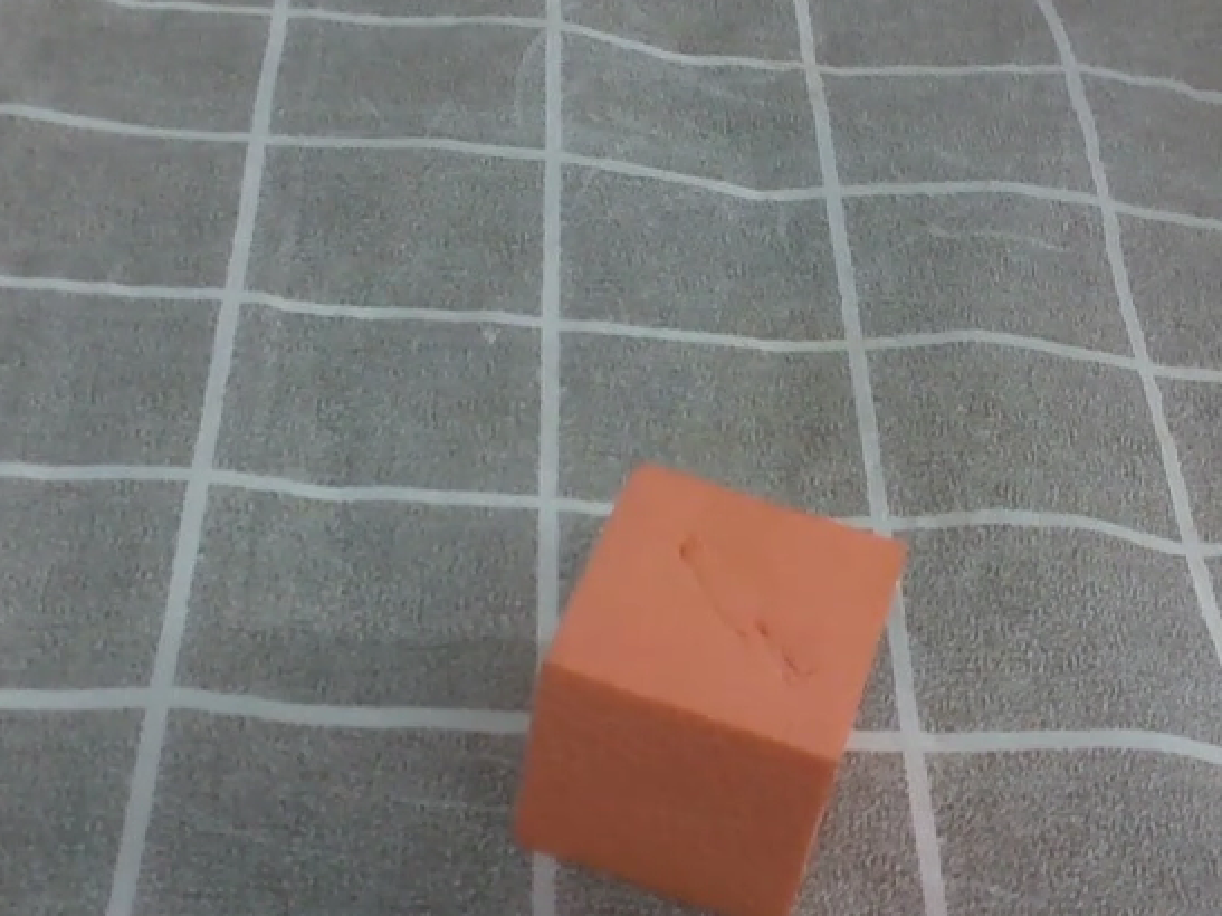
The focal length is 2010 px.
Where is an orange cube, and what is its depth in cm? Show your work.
Pixel: (711, 698)
Edge pixels: (639, 886), (759, 498)
Span in pixels = sqrt((759 - 639)^2 + (886 - 498)^2) = 406 px
True span: about 4.9 cm
Distance = focal length * true span / span in pixels = 2010 * 4.9 / 406 = 24.3 cm
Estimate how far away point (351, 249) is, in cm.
31.8
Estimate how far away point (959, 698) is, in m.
0.27
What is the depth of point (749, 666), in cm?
22.6
